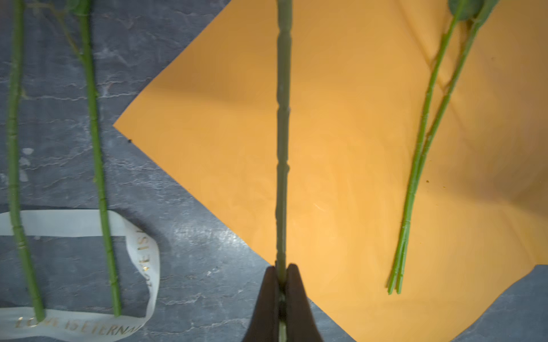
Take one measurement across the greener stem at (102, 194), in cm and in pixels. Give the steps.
Real size ≈ 26.6 cm
Opposite edges: (82, 15), (116, 316)
Apparent size = √((116 - 82)² + (316 - 15)²) = 303 px
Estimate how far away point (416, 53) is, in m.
0.209
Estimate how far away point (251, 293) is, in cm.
23.4
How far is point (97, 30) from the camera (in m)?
0.155
